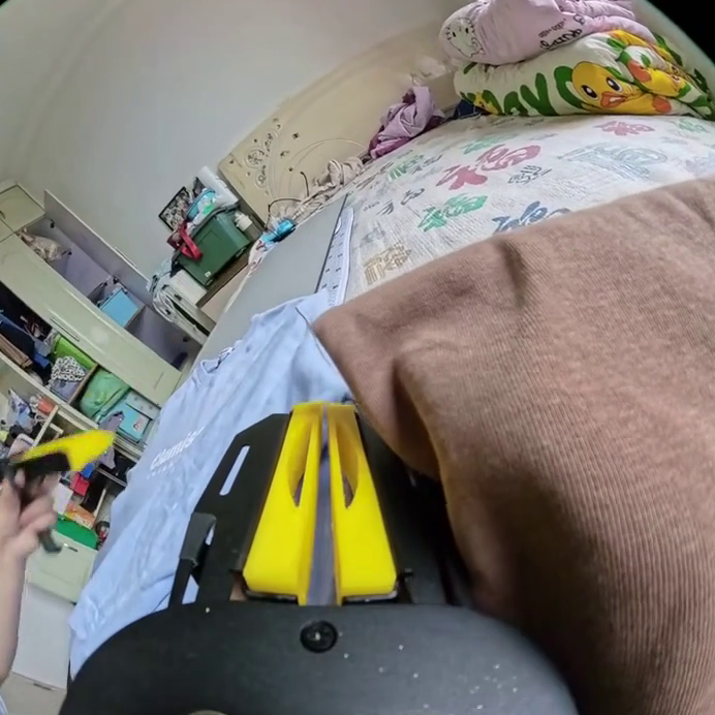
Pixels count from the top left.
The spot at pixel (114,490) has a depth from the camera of 98.1 in.
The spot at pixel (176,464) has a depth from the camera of 20.8 in.
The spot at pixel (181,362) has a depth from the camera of 156.3 in.
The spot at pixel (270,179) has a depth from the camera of 103.9 in.
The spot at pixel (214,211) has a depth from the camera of 98.2 in.
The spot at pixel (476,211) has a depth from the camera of 21.0 in.
